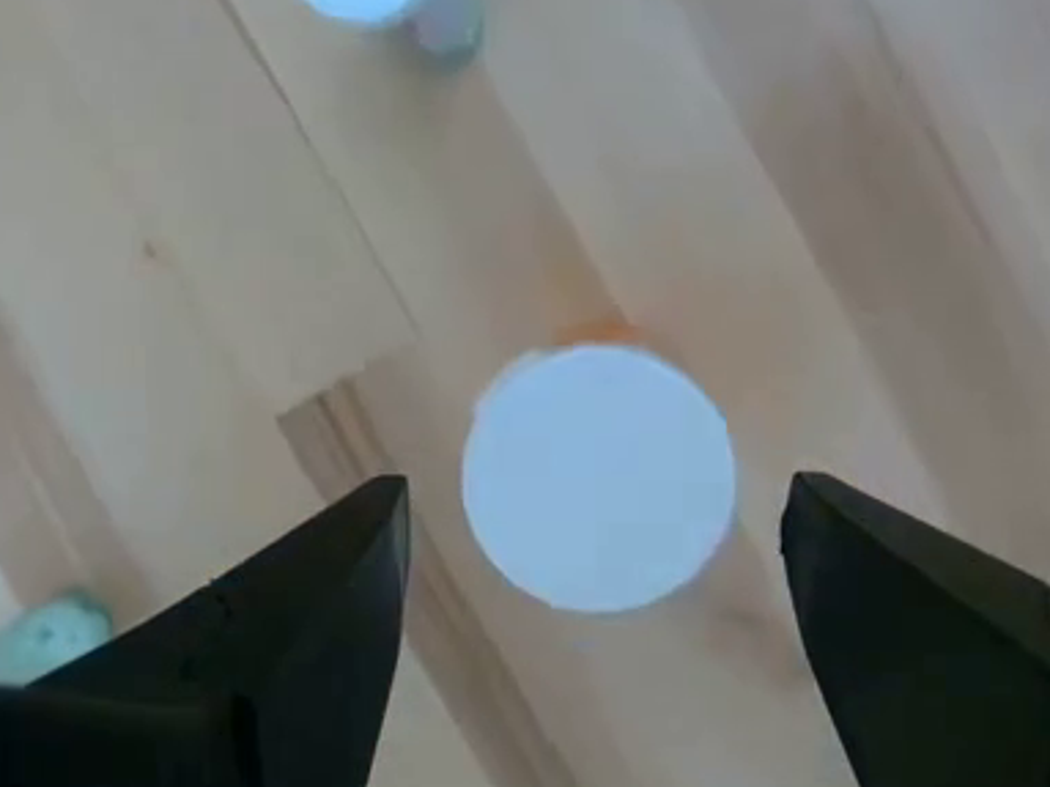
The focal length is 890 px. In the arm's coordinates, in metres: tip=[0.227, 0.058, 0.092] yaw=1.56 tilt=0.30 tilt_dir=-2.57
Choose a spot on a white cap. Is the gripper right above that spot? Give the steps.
White cap: pixel (601, 475)
Going straight down, the gripper lands at: (620, 453)
Gap right in the picture ≈ -0.003 m
Gap up in the picture ≈ -0.004 m
Picture right, in the arm's axes = (cos(yaw), sin(yaw)) = (cos(1.56), sin(1.56)) = (0.011, 1.000)
Picture up, in the arm's axes = (-sin(yaw), cos(yaw)) = (-1.000, 0.011)
Move = gap right * picture right + gap up * picture up = -0.003 * (0.011, 1.000) + (-0.004) * (-1.000, 0.011) = (0.004, -0.003) m
Goal = tip + move = (0.227, 0.058) + (0.004, -0.003) = (0.231, 0.055) m
Length of the move = sqrt(0.004^2 + (-0.003)^2) = 0.005 m
Lined up (within 0.02 m)? 0.005 < 0.02, so yes
